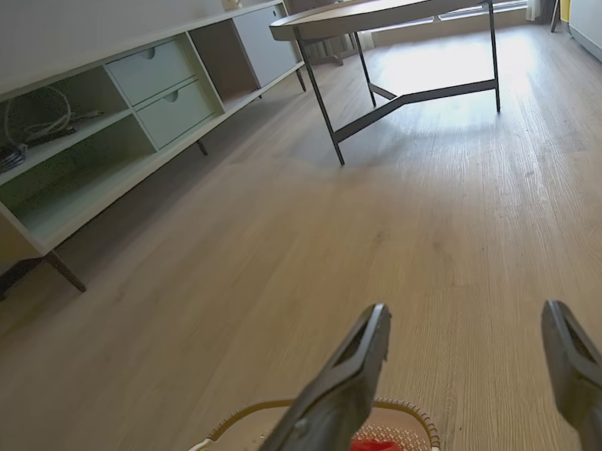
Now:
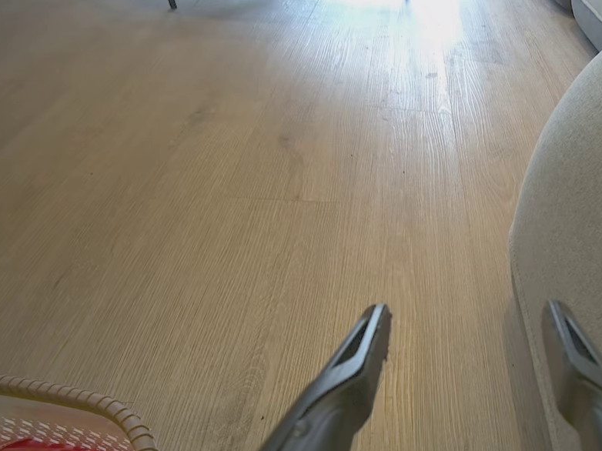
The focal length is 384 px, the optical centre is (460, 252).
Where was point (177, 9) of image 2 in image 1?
[345, 164]
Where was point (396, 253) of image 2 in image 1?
[529, 315]
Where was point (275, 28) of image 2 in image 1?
[410, 161]
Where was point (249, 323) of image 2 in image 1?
[440, 371]
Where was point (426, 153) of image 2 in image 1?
[537, 237]
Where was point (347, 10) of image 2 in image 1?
[456, 134]
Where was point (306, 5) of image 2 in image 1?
[428, 140]
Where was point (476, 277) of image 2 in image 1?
[592, 327]
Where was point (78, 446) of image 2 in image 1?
[377, 438]
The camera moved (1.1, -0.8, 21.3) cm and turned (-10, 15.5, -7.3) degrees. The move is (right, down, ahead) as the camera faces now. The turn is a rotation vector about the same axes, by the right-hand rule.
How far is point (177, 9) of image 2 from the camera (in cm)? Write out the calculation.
In image 1: (345, 164)
Lens distortion: too large to triangulate
Estimated depth ≈ 100.1 cm
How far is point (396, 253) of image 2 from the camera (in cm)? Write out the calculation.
In image 1: (529, 315)
Lens distortion: small
Without the rotation = (529, 315) rotated by (10, -15.5, 7.3) degrees = (420, 248)
Parallax in x = 420 − 396 = 24 px
Pixels from centre = 420 − 460 = -40 px
Depth = (focal length × move right − pixels from centre × move ahead) ÷ parallax = (384 × 1.1 − (-40) × 21.3) ÷ 24 = (422.4 − (-852)) ÷ 24 = 1274.4 ÷ 24 = 53.1 cm
